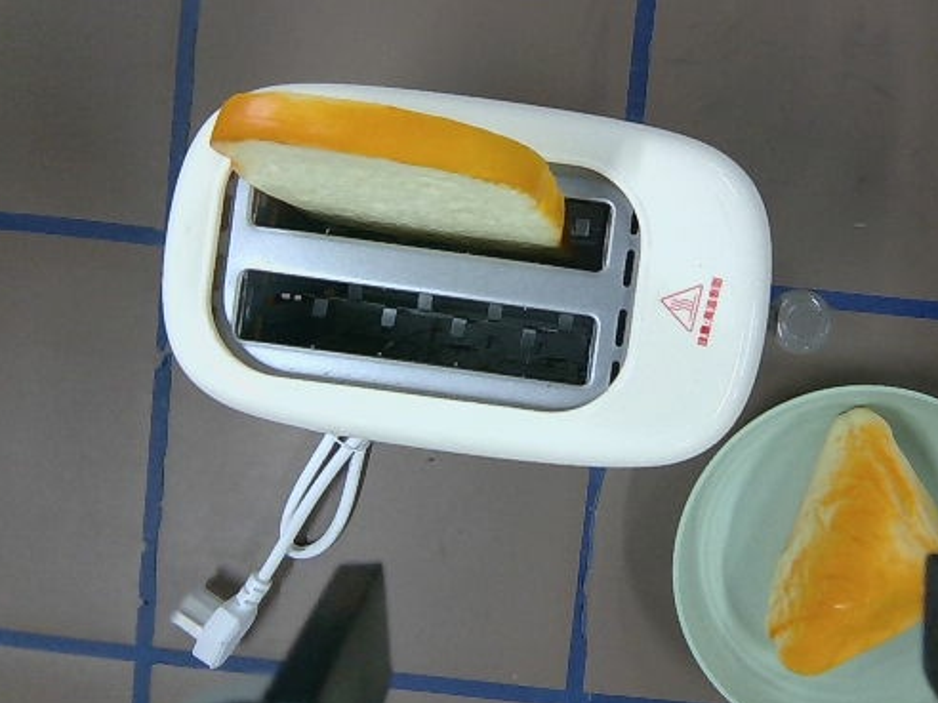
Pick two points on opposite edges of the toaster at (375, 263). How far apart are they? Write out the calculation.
Physical size ≈ 21.8 cm
Edge pixels: (166, 237), (765, 312)
Size in pixels = √((765 − 166)² + (312 − 237)²) = 604 px
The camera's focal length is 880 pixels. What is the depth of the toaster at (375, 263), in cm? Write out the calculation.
Distance from the camera = focal length × physical size ÷ size in pixels = 880 × 21.8 ÷ 604 = 31.8 cm
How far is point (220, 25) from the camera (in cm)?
47.4
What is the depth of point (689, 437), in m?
0.32
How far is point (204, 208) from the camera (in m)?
0.32
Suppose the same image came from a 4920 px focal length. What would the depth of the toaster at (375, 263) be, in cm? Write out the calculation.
Distance from the camera = focal length × physical size ÷ size in pixels = 4920 × 21.8 ÷ 604 = 177.6 cm
